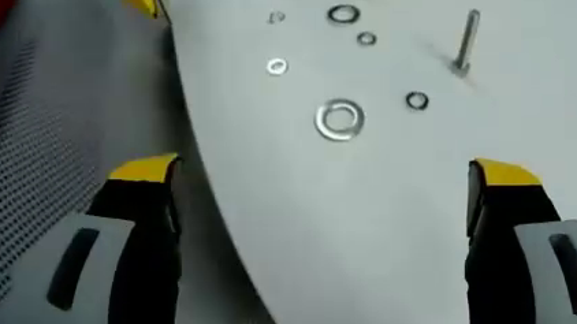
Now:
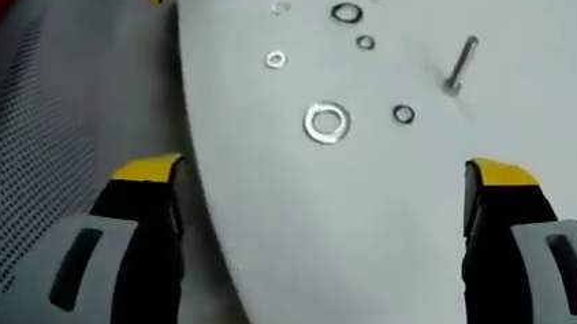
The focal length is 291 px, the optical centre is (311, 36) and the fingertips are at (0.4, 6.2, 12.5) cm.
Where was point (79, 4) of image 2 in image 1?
[72, 26]
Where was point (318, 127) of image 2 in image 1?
[330, 125]
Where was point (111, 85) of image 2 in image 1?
[109, 102]
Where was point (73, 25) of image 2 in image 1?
[66, 45]
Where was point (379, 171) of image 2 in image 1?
[400, 160]
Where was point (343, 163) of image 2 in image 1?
[359, 157]
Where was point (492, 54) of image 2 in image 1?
[495, 32]
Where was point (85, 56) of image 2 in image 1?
[81, 75]
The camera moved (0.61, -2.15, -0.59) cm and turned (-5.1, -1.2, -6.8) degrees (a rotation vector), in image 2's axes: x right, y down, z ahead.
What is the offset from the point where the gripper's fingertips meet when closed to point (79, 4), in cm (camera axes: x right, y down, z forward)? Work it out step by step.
Same point in image 1: (72, 26)
Lens distortion: too large to triangulate
Depth ≈ 19.7 cm
Right of the camera ≈ -20.7 cm
Down from the camera ≈ -2.8 cm
Offset = (right, down, depth) − fingertips = (-20.7, -2.8, 19.7) − (0.4, 6.2, 12.5) = (-21.1, -9.0, 7.2) cm
Between the fingers? no
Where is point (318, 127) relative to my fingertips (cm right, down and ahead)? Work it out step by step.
Same point in image 1: (330, 125)
Lens distortion: small
Corrected for the turn = (330, 125) rotated by (5.1, 1.2, 6.8) degrees = (327, 99)
Disparity in y = 99 − 127 = -28 px
Pixels from centre = 99 − 36 = 63 px
Depth = (focal length × move down − pixels from centre × move ahead) ÷ disparity = (291 × (-2.15) − 63 × (-0.59)) ÷ (-28) = (-625.65 − (-37.17)) ÷ (-28) = -588.48 ÷ (-28) = 21.0 cm
Right of the camera ≈ 0.5 cm
Down from the camera ≈ 6.8 cm
Offset = (right, down, depth) − fingertips = (0.5, 6.8, 21.0) − (0.4, 6.2, 12.5) = (0.1, 0.6, 8.5) cm
Between the fingers? no
